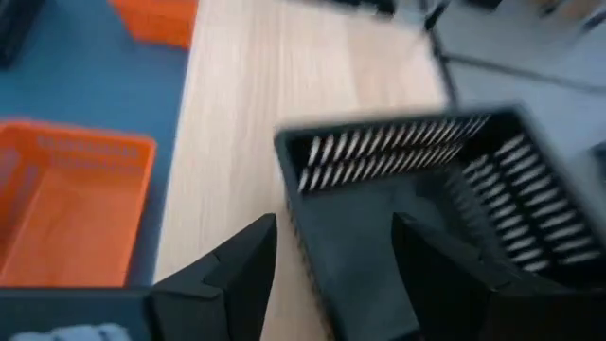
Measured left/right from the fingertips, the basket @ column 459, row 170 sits 9.5 cm to the right.
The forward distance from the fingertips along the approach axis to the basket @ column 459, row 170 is 10.0 cm.
